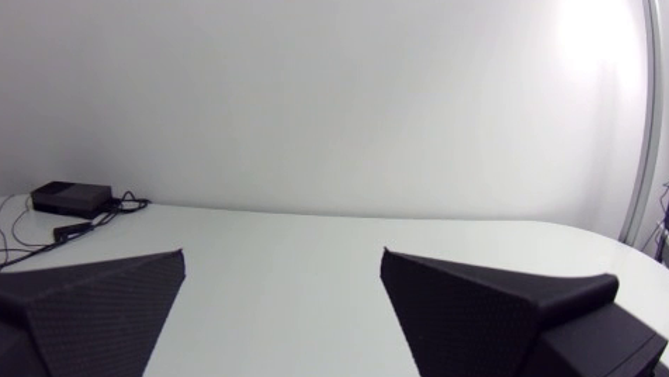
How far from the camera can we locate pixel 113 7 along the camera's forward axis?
0.587 meters

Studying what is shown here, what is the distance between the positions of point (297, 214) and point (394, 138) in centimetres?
31.8

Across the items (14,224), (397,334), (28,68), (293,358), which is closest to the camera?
(293,358)

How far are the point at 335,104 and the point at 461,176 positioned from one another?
0.406 metres

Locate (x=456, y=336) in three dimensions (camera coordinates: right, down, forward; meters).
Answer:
(0.031, 0.036, 0.068)

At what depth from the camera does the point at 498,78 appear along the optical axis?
0.766 m

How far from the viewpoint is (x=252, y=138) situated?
757 millimetres

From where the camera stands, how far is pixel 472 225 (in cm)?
83.5

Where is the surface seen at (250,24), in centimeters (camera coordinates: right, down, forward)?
(-18.5, -38.5, 66.1)

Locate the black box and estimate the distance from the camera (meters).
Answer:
(70,199), 0.603 meters

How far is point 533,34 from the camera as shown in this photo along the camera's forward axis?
730 millimetres

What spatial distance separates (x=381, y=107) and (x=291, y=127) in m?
0.226

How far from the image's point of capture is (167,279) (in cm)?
8.2

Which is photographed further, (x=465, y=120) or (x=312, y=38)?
(x=465, y=120)

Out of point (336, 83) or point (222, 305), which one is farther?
point (336, 83)

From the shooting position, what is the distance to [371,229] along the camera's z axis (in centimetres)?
76.8

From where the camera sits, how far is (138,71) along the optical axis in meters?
0.660

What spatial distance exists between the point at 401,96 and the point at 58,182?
3.285 ft
